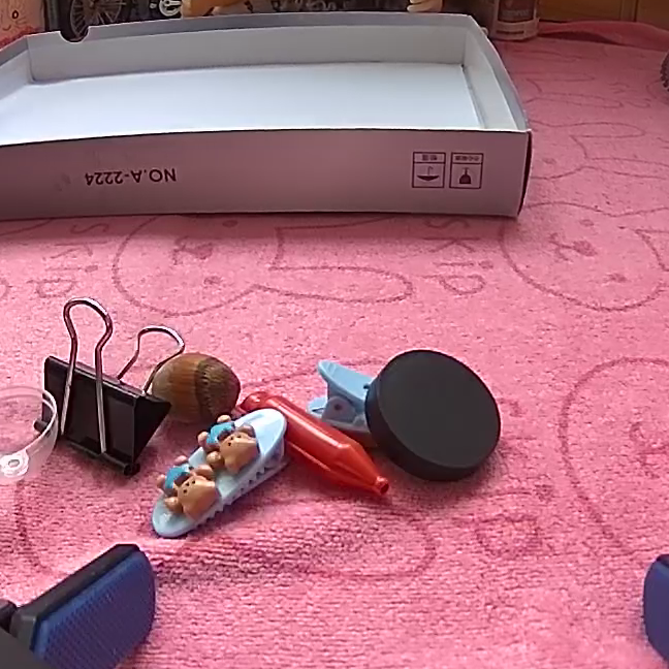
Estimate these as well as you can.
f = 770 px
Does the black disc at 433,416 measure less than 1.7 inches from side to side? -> Yes
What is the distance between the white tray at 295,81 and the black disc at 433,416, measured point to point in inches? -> 12.4
